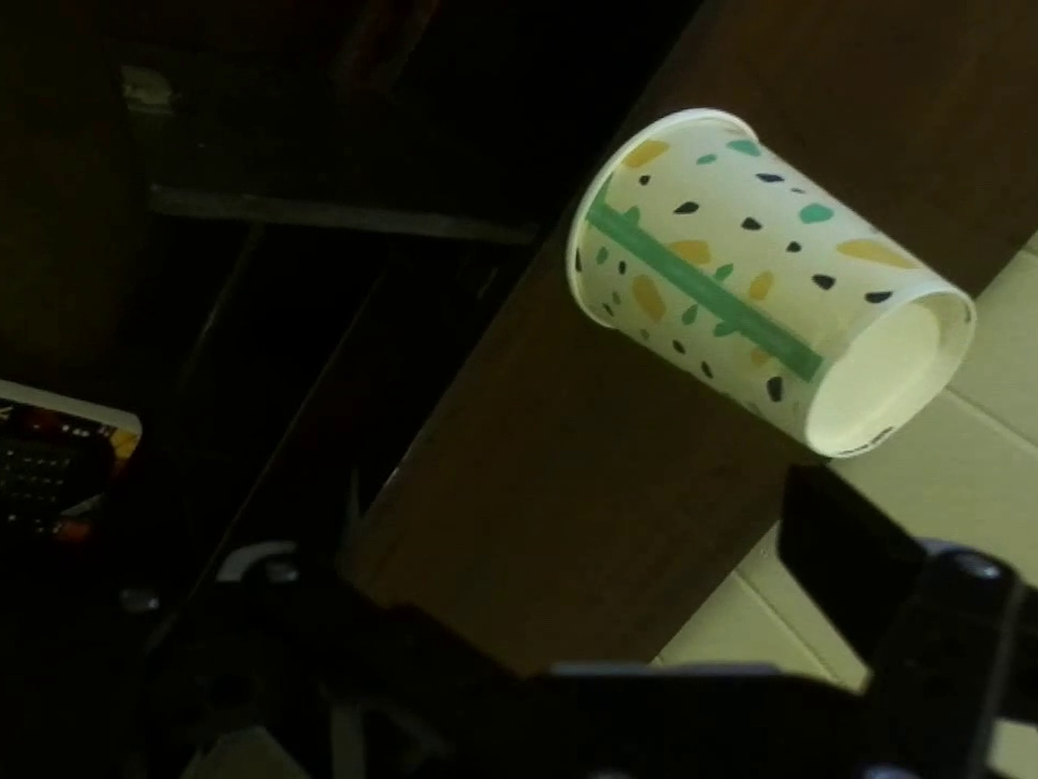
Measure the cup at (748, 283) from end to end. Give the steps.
Physical span: about 12.8 cm
Opposite edges: (602, 169), (916, 413)
Apparent span = sqrt((916 - 602)^2 + (413 - 169)^2) = 398 px
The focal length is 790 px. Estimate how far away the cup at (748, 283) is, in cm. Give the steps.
Depth = focal length * physical span / apparent span = 790 * 12.8 / 398 = 25.4 cm
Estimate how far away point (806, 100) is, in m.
0.301
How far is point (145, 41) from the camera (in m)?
0.433
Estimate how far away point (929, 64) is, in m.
0.316
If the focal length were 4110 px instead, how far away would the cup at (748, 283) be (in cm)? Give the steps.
Depth = focal length * physical span / apparent span = 4110 * 12.8 / 398 = 132.2 cm
